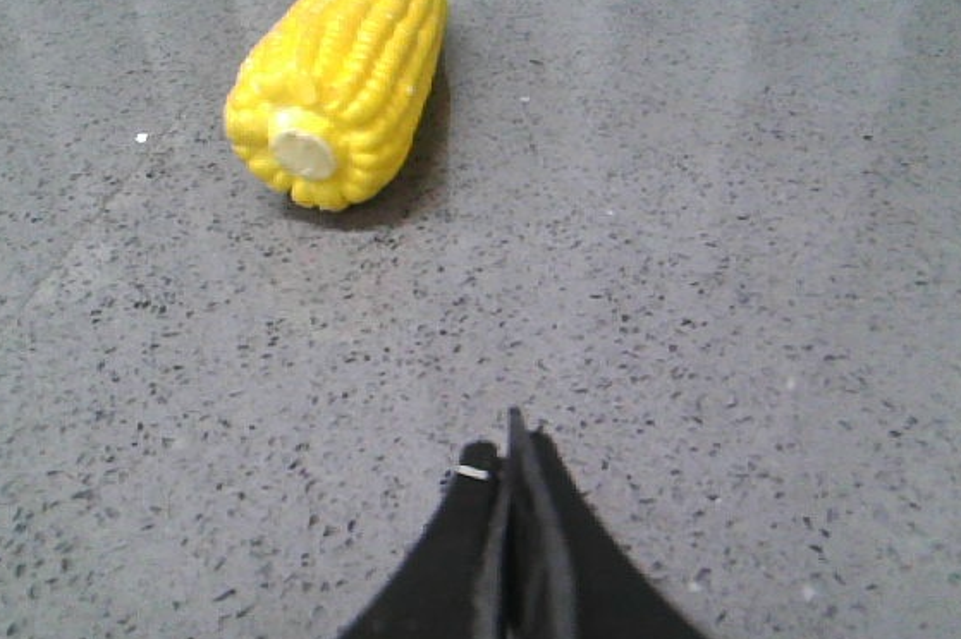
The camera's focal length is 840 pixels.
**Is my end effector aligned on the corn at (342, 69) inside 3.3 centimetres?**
No.

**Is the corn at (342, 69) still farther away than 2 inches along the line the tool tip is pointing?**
Yes.

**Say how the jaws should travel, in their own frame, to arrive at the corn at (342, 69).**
Left 4.5 centimetres, then up 4.2 centimetres, then forward 13.1 centimetres.

